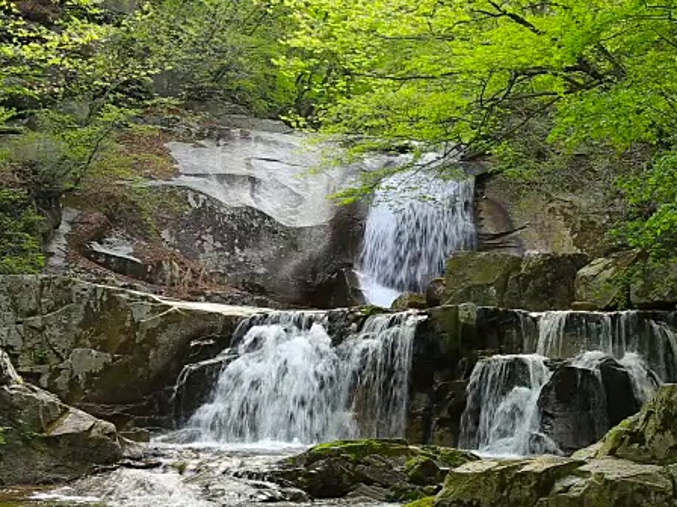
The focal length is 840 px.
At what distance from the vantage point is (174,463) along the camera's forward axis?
31.5 feet

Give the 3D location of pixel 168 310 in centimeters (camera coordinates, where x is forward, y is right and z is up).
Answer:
(1405, -281, -94)

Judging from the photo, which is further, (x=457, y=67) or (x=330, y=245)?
(x=330, y=245)

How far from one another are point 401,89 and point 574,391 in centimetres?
446

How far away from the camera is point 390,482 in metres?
8.46

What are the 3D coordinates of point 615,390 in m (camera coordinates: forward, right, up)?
(10.67, 3.56, -1.76)

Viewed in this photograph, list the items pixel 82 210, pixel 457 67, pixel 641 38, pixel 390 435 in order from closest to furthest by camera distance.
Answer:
pixel 641 38, pixel 457 67, pixel 390 435, pixel 82 210

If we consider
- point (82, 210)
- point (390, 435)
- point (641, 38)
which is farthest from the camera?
point (82, 210)

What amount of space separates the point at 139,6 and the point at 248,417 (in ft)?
49.0

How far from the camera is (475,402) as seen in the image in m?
11.4

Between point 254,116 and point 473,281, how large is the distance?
39.5 feet

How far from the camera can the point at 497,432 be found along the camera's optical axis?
10860 mm

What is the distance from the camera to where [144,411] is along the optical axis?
44.8ft

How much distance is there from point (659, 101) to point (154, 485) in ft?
20.0

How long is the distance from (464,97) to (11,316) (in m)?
8.52

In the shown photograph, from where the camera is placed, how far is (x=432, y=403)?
1198cm

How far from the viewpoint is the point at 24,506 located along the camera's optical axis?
7900 mm

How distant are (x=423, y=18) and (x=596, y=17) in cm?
189

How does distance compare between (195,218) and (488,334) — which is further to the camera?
(195,218)

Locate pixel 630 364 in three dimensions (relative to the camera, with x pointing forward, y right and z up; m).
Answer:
(11.34, 3.99, -1.52)

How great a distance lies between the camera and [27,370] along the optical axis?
530 inches

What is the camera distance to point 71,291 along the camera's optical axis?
546 inches

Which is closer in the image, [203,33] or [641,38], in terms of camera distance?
[641,38]
